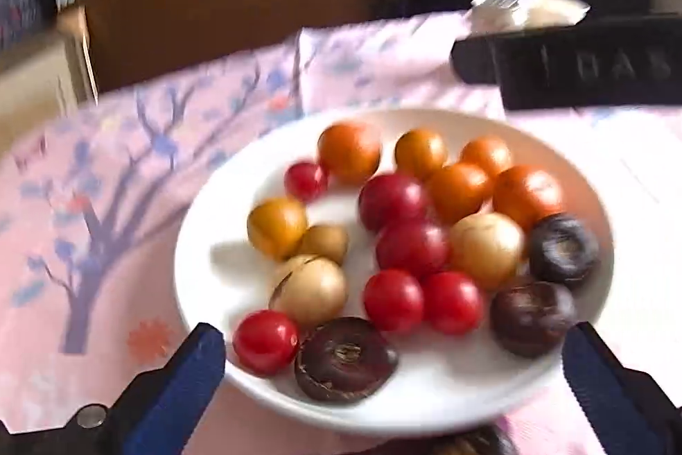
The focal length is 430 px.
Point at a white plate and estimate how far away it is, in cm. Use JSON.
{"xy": [446, 384], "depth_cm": 18.4}
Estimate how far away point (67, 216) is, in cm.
30.9
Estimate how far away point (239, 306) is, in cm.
22.0
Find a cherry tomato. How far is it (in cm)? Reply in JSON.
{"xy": [392, 293], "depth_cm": 19.0}
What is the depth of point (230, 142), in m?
0.38
